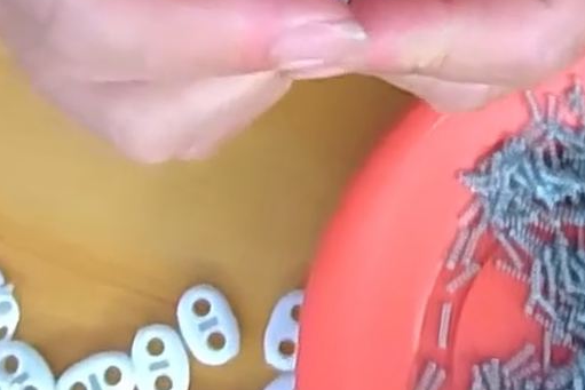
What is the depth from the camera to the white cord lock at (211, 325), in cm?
25.5
